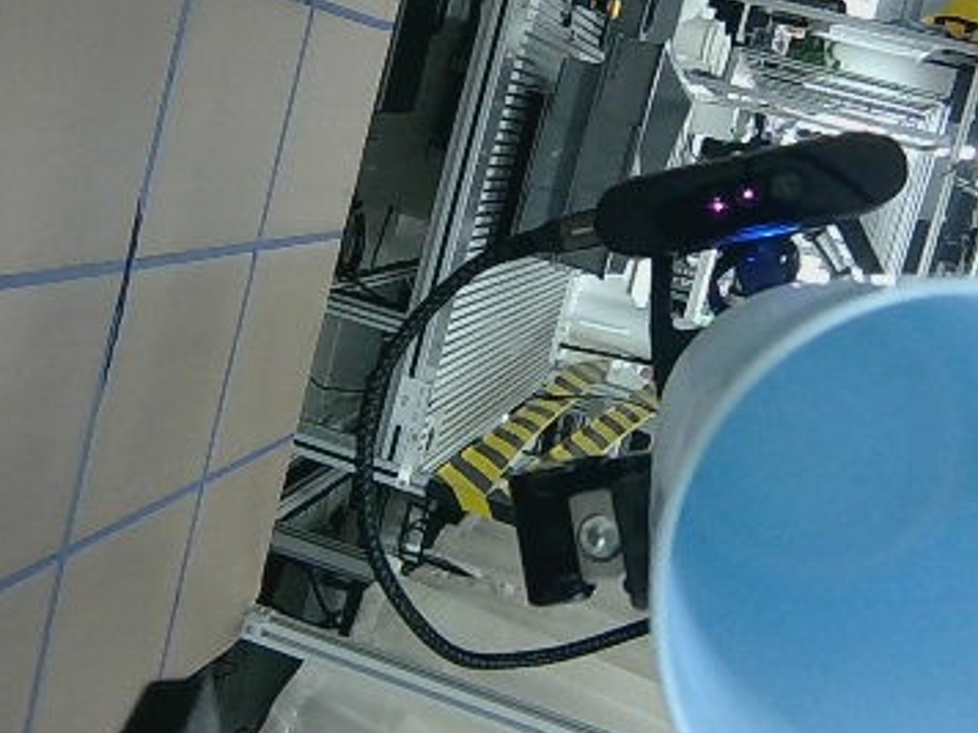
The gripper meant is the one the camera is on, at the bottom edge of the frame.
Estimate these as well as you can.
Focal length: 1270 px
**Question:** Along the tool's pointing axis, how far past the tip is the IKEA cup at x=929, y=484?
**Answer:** 127 mm

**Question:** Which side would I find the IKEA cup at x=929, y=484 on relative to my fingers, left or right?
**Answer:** right

